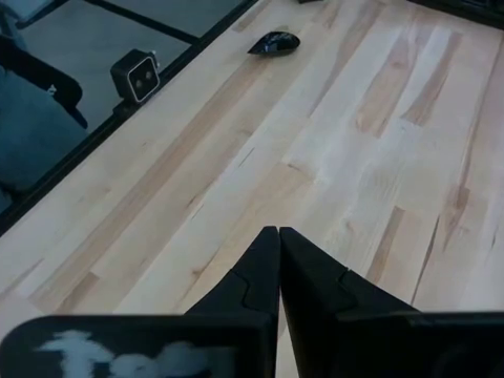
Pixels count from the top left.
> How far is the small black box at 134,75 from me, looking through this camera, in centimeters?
Around 38.9 cm.
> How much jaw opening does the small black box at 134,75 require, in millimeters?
Around 53 mm, I'd say.
